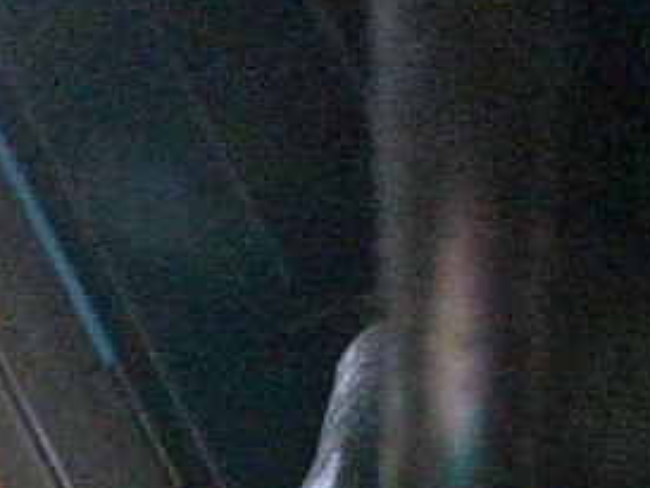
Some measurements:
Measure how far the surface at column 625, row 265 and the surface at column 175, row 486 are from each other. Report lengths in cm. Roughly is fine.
About 61 centimeters.

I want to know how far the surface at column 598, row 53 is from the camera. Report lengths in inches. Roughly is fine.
2 inches or so.

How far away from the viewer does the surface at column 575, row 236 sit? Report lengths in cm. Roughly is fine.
Estimated at 5 centimeters.

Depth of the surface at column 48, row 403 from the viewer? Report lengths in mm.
Maybe 599 millimeters.

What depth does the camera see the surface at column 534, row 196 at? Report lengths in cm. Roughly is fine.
That's 5 centimeters.

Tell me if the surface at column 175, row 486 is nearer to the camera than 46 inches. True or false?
True

